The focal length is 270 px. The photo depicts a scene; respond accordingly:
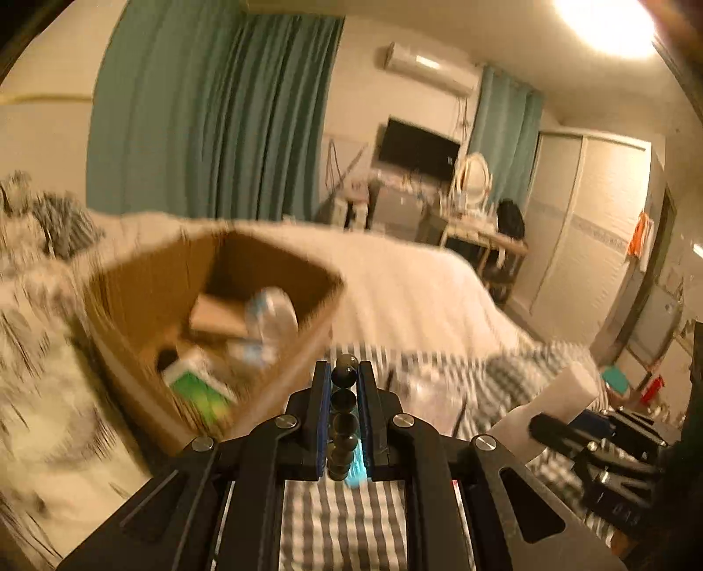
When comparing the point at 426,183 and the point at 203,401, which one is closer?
the point at 203,401

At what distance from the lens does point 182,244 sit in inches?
12.87

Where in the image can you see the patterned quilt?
(39,395)

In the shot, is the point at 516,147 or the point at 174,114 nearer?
the point at 174,114

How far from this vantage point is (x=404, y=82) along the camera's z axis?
1796 mm

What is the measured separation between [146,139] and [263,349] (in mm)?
1467

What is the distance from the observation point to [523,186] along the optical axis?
7.321 ft

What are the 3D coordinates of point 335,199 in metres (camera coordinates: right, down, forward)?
(-0.044, -0.765, 1.954)

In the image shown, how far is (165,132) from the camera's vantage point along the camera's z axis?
1106 mm

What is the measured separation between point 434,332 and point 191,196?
2.084 meters

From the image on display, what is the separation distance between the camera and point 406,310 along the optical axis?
53.4 cm

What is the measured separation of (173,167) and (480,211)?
2594mm

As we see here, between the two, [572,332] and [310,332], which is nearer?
[310,332]

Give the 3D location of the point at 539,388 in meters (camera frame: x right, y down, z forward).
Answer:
(0.306, 0.135, 0.318)

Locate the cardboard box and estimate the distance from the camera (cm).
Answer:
(211, 316), 37.4 cm

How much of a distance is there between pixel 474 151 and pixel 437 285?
2279 mm

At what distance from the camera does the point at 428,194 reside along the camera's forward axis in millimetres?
2313

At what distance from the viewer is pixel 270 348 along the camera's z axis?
24.8cm

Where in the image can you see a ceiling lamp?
(608, 24)

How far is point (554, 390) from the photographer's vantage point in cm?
12.4
